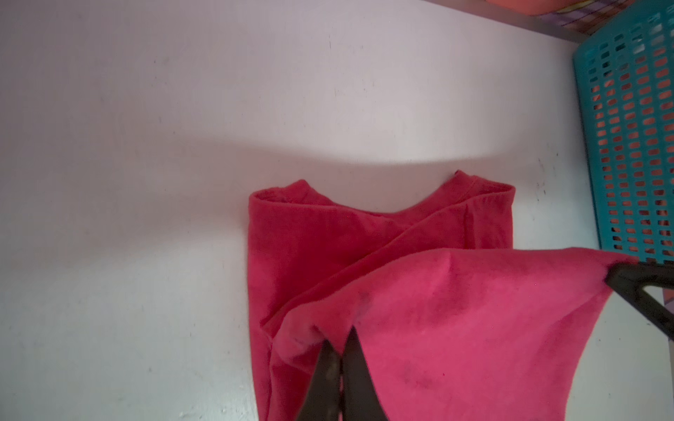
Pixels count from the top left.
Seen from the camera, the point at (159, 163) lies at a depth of 13.7 centimeters.
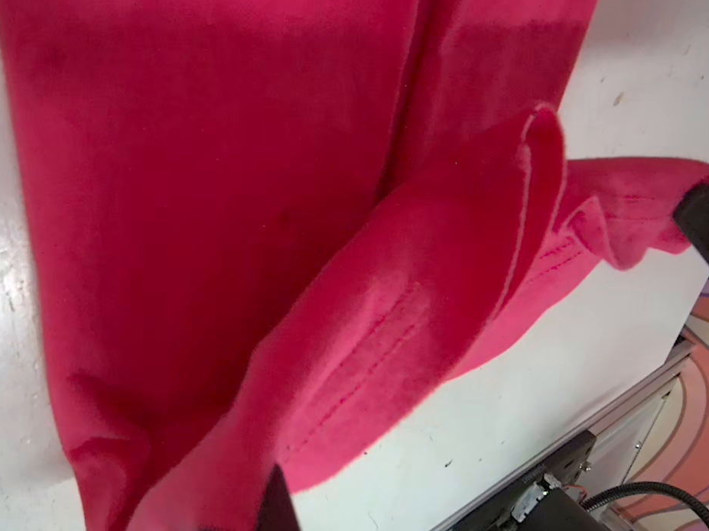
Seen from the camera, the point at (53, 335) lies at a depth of 14.0 centimeters.
